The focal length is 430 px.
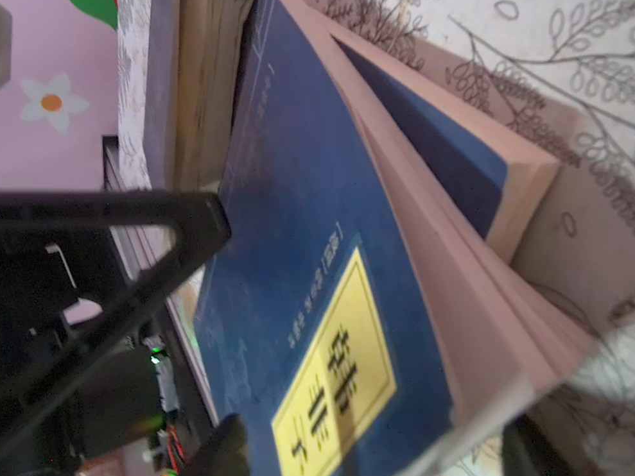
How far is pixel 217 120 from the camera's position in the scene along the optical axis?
215mm

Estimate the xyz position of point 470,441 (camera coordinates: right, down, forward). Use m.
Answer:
(0.029, 0.035, 0.080)

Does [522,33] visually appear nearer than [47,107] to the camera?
Yes

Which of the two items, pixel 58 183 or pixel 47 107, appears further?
pixel 58 183

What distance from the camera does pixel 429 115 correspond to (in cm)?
9.4

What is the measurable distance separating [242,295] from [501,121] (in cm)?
12.2

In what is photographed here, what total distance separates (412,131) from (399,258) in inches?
1.18

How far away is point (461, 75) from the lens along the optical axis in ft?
0.322

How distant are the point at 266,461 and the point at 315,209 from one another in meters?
0.057

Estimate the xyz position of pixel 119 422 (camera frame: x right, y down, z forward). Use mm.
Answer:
(-129, 113, 322)

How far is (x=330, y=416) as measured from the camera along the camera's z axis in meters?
0.117

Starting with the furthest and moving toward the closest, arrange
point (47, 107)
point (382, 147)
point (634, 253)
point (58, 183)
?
point (58, 183) > point (47, 107) > point (382, 147) > point (634, 253)

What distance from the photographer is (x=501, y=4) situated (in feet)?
0.282

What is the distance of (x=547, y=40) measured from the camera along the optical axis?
79 millimetres

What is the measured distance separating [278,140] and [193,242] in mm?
40

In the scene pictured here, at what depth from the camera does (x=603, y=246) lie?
0.076m

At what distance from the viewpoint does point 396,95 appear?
0.104m

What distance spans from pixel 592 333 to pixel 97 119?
57.5 centimetres

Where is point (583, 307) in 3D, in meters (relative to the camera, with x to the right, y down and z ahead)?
(0.054, 0.013, 0.082)

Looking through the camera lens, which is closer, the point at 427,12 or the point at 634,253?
the point at 634,253

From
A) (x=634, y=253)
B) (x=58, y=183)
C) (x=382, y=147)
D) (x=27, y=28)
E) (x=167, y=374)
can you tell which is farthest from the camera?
(x=58, y=183)

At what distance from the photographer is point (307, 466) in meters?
0.131

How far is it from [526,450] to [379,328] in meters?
0.035
